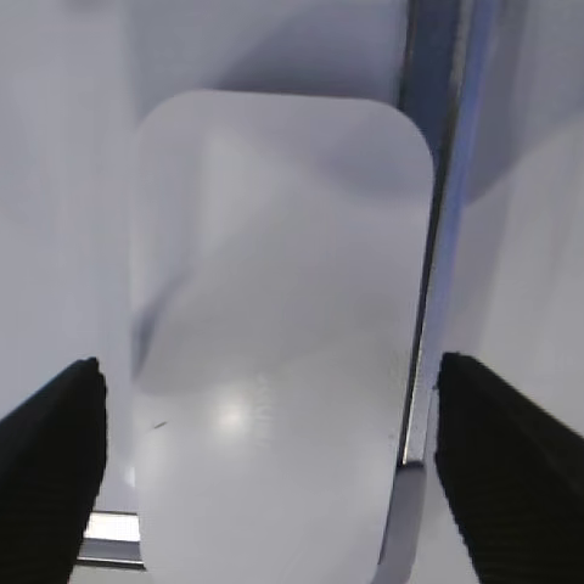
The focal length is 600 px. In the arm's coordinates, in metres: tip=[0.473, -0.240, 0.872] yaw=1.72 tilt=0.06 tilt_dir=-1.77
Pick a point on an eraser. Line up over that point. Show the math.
Eraser: pixel (278, 329)
Going straight down, the gripper lands at: (270, 365)
Gap right in the picture ≈ 0.001 m
Gap up in the picture ≈ 0.009 m
Picture right, in the arm's axes = (cos(yaw), sin(yaw)) = (cos(1.72), sin(1.72)) = (-0.149, 0.989)
Picture up, in the arm's axes = (-sin(yaw), cos(yaw)) = (-0.989, -0.149)
Move = gap right × picture right + gap up × picture up = 0.001 × (-0.149, 0.989) + 0.009 × (-0.989, -0.149) = (-0.009, 0.000) m
New position = tip + move = (0.473, -0.240) + (-0.009, 0.000) = (0.464, -0.240) m
Distance to move = √((-0.009)² + 0.000²) = 0.009 m
Already lined up (within 0.02 m)? 0.009 < 0.02, so yes
